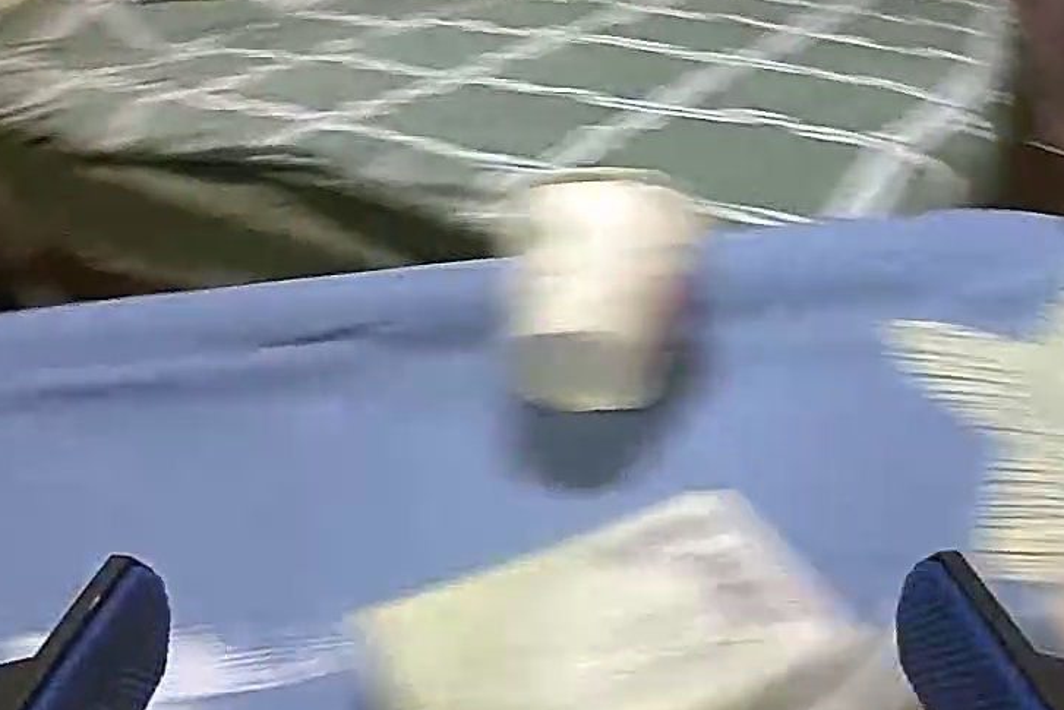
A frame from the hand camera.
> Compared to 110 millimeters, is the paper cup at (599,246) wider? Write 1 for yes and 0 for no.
0
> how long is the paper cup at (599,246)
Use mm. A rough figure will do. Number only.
101
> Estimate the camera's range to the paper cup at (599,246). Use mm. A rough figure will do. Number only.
354
